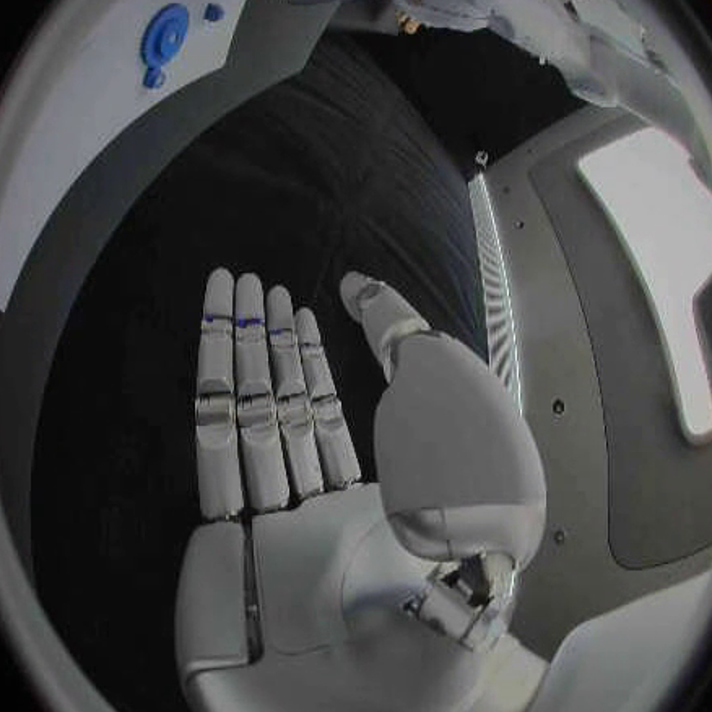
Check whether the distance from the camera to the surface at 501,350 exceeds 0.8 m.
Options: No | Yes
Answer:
Yes
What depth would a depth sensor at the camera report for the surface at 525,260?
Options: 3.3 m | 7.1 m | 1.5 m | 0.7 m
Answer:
1.5 m
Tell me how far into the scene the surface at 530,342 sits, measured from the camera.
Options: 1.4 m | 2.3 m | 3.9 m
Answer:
1.4 m
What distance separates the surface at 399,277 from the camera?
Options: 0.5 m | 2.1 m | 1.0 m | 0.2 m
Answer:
1.0 m
